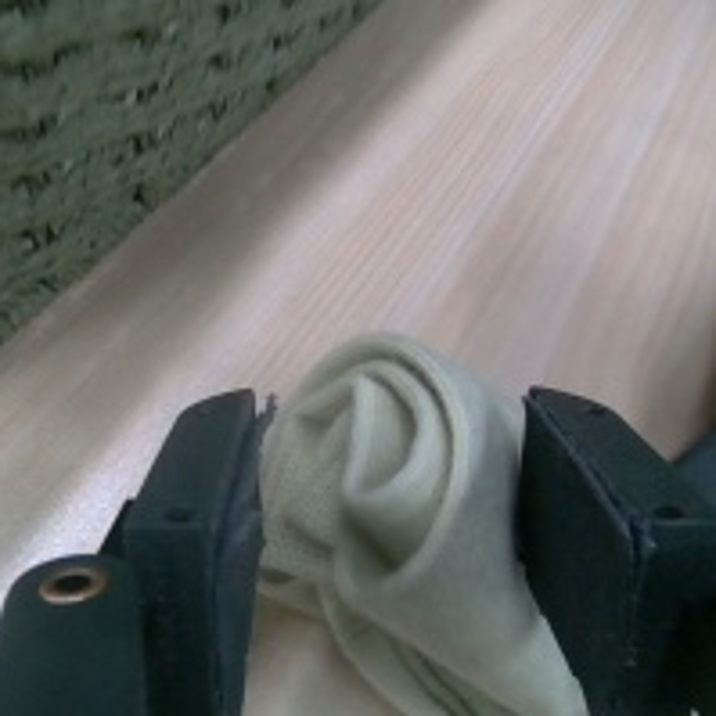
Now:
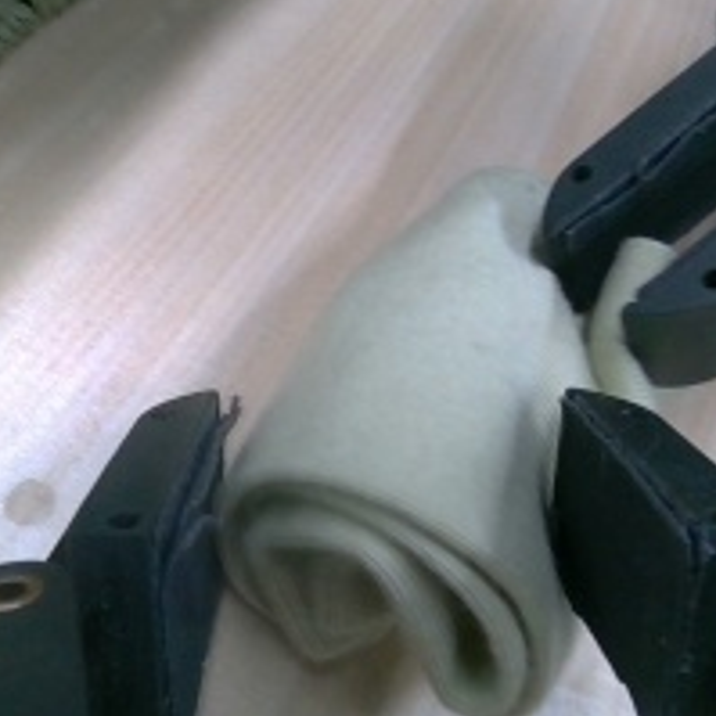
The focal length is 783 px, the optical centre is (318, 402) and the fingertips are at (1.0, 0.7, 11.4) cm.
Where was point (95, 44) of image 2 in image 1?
[190, 227]
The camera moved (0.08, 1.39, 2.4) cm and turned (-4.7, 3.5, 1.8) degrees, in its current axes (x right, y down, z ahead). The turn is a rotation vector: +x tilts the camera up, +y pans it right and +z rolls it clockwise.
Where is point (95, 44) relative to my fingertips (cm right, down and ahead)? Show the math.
Match in image 1: (190, 227)
Lens distortion: small
Corrected for the turn = (190, 227) rotated by (4.7, -3.5, -1.8) degrees = (130, 161)
Parallax in y = 161 - 44 = 117 px
Pixels from centre = 161 - 402 = -241 px
Depth = (focal length * move down - pixels from centre * move ahead) / parallax = (783 * 1.39 - (-241) * 2.4) / 117 = (1088.37 - (-578.4)) / 117 = 1666.77 / 117 = 14.2 cm
Right of the camera = (x - centre x) * depth / focal length = (95 - 318) * 14.2 / 783 = -4.0 cm
Down from the camera = (y - centre y) * depth / focal length = (44 - 402) * 14.2 / 783 = -6.5 cm
From the fingertips = (right, down, depth) - fingertips = (-4.0, -6.5, 14.2) - (1.0, 0.7, 11.4) = (-5.0, -7.2, 2.8) cm
Would closing now pinch that exact spot? no
